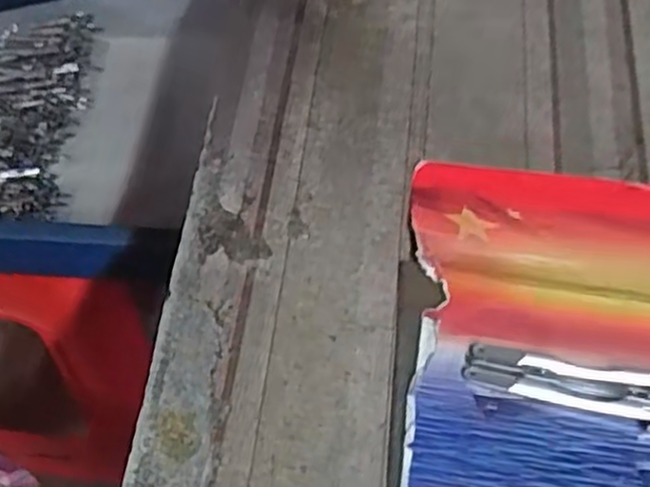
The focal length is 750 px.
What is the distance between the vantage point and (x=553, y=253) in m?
0.369

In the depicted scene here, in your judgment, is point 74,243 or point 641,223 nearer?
point 641,223

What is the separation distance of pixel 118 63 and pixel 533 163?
397 millimetres

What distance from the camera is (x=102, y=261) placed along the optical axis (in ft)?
1.625

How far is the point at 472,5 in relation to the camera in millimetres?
475

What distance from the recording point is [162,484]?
0.937ft

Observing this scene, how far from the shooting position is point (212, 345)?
325mm

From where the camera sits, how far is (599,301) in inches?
13.95

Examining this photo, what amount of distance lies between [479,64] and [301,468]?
256mm

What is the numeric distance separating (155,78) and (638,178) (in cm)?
41.2

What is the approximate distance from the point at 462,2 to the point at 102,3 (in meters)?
0.323

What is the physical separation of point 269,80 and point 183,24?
0.262m

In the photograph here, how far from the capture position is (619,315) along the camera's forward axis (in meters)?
0.351

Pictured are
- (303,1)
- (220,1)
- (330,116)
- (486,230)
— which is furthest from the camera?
(220,1)

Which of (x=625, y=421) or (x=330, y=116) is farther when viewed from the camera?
(x=330, y=116)

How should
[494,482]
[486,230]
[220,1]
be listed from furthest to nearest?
[220,1]
[486,230]
[494,482]

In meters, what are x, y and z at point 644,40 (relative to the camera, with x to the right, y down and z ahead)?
(0.170, -0.108, 0.463)

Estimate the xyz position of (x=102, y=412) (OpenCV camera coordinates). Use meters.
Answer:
(-0.213, 0.161, 0.685)

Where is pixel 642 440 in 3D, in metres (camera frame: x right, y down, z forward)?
(0.125, 0.080, 0.316)

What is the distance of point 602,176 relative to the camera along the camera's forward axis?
0.401 m

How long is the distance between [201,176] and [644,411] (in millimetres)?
224

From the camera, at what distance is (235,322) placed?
0.333m

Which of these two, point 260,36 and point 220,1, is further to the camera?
point 220,1
